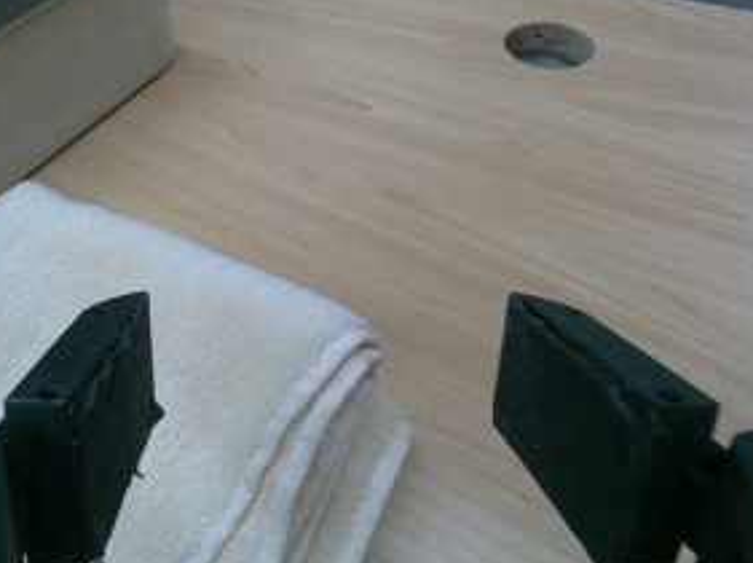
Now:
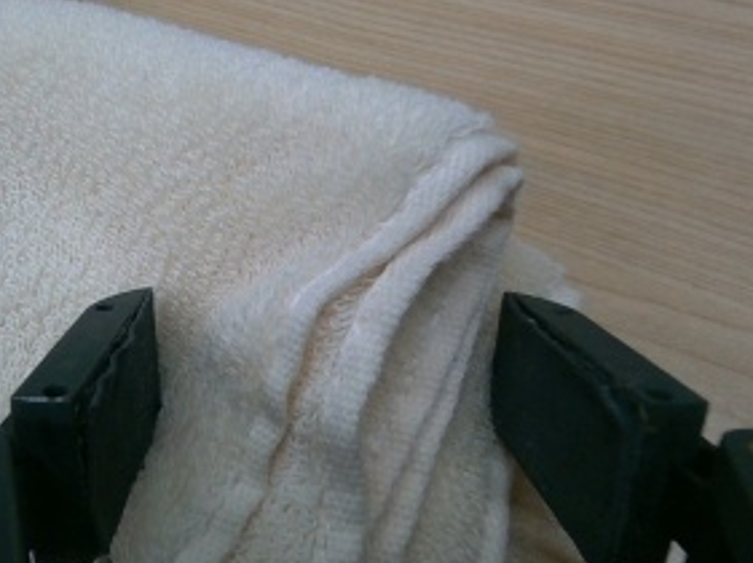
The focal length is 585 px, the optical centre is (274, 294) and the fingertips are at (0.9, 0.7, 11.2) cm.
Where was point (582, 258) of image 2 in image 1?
[418, 406]
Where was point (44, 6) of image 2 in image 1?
[123, 224]
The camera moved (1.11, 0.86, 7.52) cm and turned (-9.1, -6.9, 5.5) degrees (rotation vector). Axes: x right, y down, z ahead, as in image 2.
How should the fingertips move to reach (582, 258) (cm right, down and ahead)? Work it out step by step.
In image 1: (418, 406)
Lens distortion: small
Without the rotation = (418, 406) rotated by (9.1, 6.9, -5.5) degrees = (498, 296)
Disparity in x = 498 - 582 = -84 px
Pixels from centre = 498 - 274 = 224 px
Depth = (focal length * move right - pixels from centre * move ahead) / disparity = (585 * 1.11 - 224 * 7.52) / (-84) = (649.35 - 1684.48) / (-84) = -1035.13 / (-84) = 12.3 cm
Right of the camera = (x - centre x) * depth / focal length = (582 - 274) * 12.3 / 585 = 6.5 cm
Down from the camera = (y - centre y) * depth / focal length = (258 - 294) * 12.3 / 585 = -0.8 cm
Offset = (right, down, depth) - fingertips = (6.5, -0.8, 12.3) - (0.9, 0.7, 11.2) = (5.6, -1.5, 1.1) cm
Is that point where the fingertips would close? no
